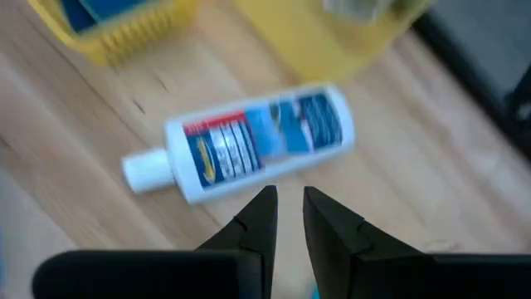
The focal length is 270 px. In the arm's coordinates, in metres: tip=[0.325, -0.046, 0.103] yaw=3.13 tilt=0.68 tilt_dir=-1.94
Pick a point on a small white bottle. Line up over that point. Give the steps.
Small white bottle: pixel (248, 143)
Going straight down, the gripper lands at: (238, 211)
Gap right in the picture ≈ 0.000 m
Gap up in the picture ≈ 0.048 m
Picture right, in the arm's axes = (cos(yaw), sin(yaw)) = (cos(3.13), sin(3.13)) = (-1.000, 0.012)
Picture up, in the arm's axes = (-sin(yaw), cos(yaw)) = (-0.012, -1.000)
Move = gap right × picture right + gap up × picture up = 0.000 × (-1.000, 0.012) + 0.048 × (-0.012, -1.000) = (-0.001, -0.048) m
Goal = tip + move = (0.325, -0.046) + (-0.001, -0.048) = (0.324, -0.094) m
Distance to move = √((-0.001)² + (-0.048)²) = 0.048 m
Lined up already (within 0.02 m)? 0.048 ≥ 0.02, so no
